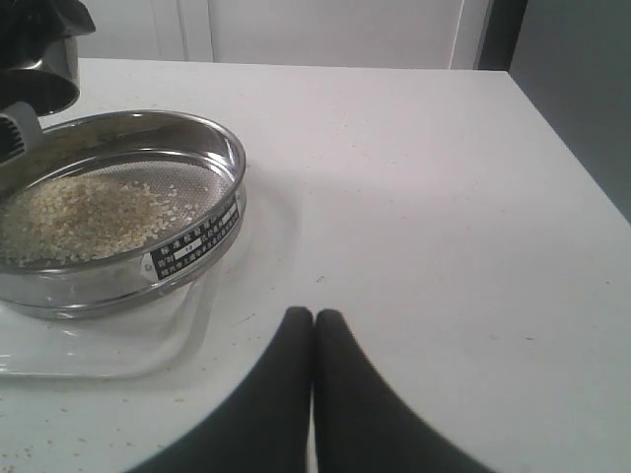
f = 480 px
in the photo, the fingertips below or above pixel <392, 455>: above
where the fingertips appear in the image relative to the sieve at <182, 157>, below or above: below
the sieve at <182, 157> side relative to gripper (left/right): left
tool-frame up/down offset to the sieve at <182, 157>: 35 mm down
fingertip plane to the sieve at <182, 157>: 340 mm
